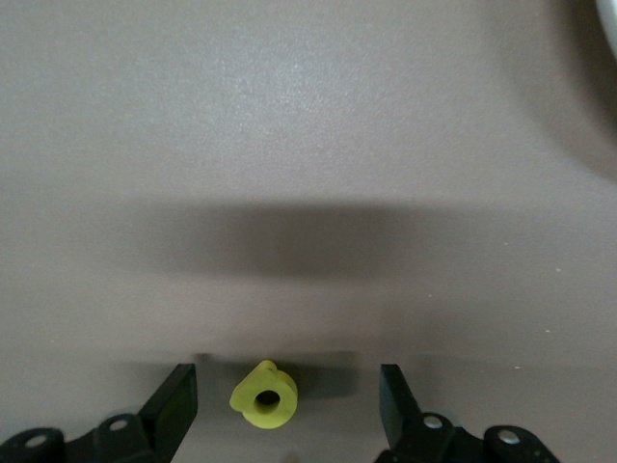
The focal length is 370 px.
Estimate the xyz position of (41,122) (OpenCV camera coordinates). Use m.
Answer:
(-0.105, -0.044, 0.144)

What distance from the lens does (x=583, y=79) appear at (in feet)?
0.472

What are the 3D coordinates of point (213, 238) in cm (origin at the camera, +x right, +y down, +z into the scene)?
(-4.0, 0.1, 15.3)

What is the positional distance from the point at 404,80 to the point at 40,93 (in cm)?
14.0

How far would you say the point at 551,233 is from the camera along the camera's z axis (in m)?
0.155

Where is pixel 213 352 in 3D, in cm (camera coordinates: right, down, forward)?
(-4.3, 5.1, 16.2)

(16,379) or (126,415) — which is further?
(16,379)

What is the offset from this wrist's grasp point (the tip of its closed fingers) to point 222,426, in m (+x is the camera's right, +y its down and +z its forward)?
(-0.030, 0.024, 0.004)

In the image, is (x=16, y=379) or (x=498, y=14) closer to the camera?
(x=498, y=14)

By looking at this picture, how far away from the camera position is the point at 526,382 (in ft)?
0.549

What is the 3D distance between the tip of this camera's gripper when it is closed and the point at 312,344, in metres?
0.019

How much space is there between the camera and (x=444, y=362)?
6.48 inches

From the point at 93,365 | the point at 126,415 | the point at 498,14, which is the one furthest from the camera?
the point at 93,365

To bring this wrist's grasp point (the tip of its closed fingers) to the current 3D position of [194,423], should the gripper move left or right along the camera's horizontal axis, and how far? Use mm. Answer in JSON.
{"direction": "left", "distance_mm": 43}

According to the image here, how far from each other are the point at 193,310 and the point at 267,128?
0.267 feet

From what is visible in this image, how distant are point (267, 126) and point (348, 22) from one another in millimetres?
49

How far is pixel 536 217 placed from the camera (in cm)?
15.4

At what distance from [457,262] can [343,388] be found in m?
0.074

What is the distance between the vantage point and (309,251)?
15.4 centimetres

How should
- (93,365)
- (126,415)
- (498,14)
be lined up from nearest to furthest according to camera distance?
(126,415)
(498,14)
(93,365)

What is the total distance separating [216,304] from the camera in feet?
0.518

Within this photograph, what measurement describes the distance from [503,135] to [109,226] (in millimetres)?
163

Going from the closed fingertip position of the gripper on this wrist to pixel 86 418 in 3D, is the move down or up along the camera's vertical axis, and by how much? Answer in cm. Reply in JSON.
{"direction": "down", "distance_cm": 2.0}

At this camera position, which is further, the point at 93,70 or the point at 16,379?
the point at 16,379

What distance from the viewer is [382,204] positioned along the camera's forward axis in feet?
0.497

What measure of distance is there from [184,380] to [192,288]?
0.119 ft

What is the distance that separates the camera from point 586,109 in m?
0.146
